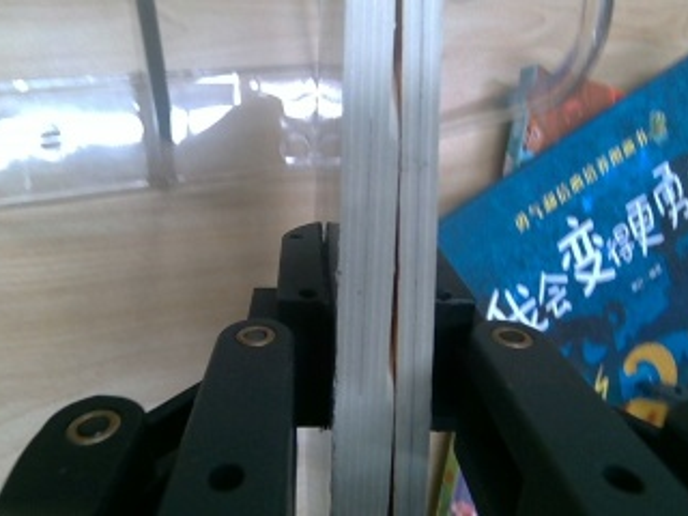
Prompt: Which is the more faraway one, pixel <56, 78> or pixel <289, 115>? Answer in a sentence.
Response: Pixel <289, 115> is more distant.

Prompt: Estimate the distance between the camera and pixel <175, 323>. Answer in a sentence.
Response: I'd estimate 20.3 cm.

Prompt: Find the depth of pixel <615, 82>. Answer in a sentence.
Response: I'd estimate 28.1 cm.

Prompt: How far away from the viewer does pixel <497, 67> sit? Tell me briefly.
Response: Close to 25.1 cm.

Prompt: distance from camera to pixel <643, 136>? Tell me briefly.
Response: Approximately 25.3 cm.

